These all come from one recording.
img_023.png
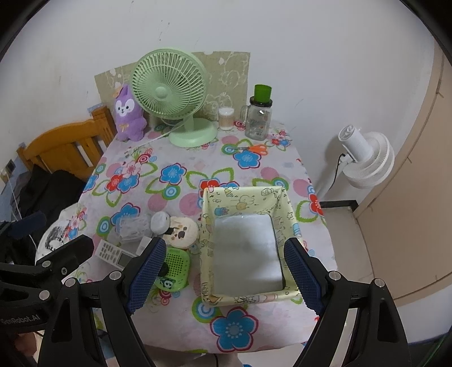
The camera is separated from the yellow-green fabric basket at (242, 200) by 33cm.
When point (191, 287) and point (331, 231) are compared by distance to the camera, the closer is point (191, 287).
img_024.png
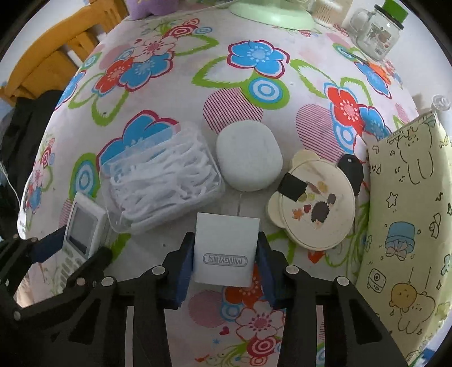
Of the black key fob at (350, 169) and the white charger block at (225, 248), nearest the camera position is the white charger block.
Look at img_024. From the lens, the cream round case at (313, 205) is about 11cm away.
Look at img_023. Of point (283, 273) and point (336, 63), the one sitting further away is point (336, 63).
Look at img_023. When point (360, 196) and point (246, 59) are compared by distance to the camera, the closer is point (246, 59).
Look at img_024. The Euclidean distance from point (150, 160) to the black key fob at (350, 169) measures 17cm.
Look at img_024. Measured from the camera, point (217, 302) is 11cm away.
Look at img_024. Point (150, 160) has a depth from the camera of 12cm.
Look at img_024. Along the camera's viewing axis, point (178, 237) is 12cm out.
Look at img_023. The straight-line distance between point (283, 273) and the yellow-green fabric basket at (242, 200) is 16cm.
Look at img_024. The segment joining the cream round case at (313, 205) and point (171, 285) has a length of 11cm.
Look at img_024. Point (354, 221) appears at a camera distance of 12cm.
